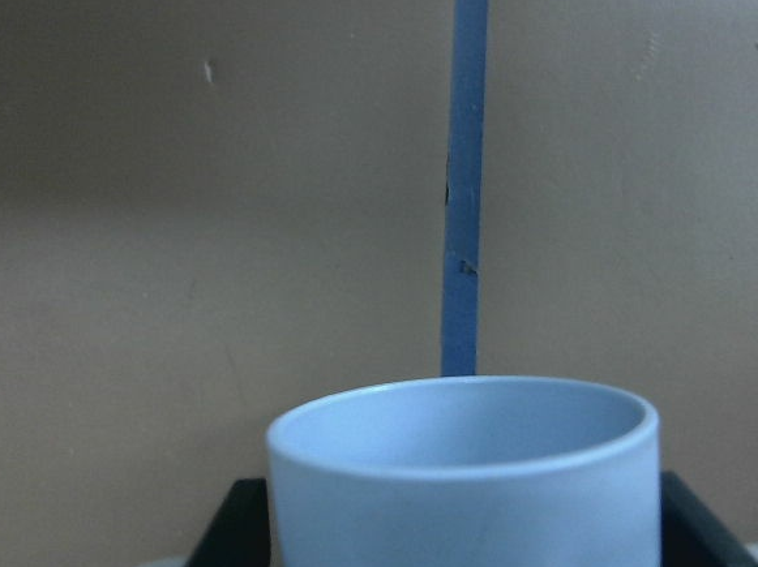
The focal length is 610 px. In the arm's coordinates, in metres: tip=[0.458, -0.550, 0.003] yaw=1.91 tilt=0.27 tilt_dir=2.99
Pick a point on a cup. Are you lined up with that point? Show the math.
Cup: pixel (465, 479)
Spot straight below the gripper: (451, 489)
Error right in the picture ~ -0.008 m, after correcting for the viewing angle (in raw pixels, the point is right of the landing spot)
Error up in the picture ~ 0.013 m
Picture right, in the arm's axes = (cos(yaw), sin(yaw)) = (cos(1.91), sin(1.91)) = (-0.333, 0.943)
Picture up, in the arm's axes = (-sin(yaw), cos(yaw)) = (-0.943, -0.333)
Move = error right * picture right + error up * picture up = -0.008 * (-0.333, 0.943) + 0.013 * (-0.943, -0.333) = (-0.010, -0.012) m
Target = tip + move = (0.458, -0.550) + (-0.010, -0.012) = (0.448, -0.562) m
Distance to move = sqrt((-0.010)**2 + (-0.012)**2) = 0.016 m
Lined up (within 0.02 m)? 0.016 < 0.02, so yes
